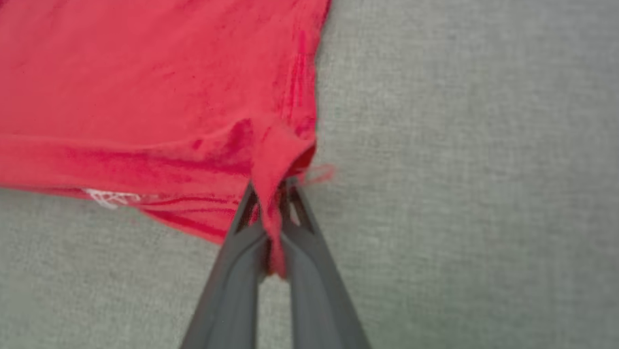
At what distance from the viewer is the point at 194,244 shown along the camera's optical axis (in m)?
0.142

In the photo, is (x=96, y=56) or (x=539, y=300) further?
(x=96, y=56)

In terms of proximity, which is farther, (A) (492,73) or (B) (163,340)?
(A) (492,73)

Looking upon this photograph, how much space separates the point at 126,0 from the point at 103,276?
17.6cm

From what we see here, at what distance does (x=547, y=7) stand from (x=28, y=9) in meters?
0.332

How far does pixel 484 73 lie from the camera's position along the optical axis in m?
0.163

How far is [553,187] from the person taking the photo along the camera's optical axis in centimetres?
14.3

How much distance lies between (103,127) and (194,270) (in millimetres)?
94

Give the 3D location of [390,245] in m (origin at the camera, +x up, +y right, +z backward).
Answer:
(-0.028, 0.032, -0.138)

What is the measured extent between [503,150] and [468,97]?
0.094 feet

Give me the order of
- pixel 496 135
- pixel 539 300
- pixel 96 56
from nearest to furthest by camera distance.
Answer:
pixel 539 300 → pixel 496 135 → pixel 96 56

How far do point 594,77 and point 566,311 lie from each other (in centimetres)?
10.7

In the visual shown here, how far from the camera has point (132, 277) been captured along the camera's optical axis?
0.458 feet

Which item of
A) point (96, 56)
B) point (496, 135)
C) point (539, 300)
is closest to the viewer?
point (539, 300)

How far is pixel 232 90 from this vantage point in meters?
0.166

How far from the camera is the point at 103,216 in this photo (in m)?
0.149

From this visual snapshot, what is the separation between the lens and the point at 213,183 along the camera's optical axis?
5.71 inches

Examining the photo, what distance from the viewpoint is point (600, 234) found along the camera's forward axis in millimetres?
137

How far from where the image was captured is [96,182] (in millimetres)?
150

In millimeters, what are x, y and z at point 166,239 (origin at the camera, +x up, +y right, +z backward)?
(-29, -64, -144)

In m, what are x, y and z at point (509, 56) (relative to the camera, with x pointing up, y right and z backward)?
(0.057, 0.095, -0.167)

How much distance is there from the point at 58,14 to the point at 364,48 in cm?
21.0

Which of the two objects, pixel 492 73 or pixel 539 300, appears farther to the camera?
pixel 492 73
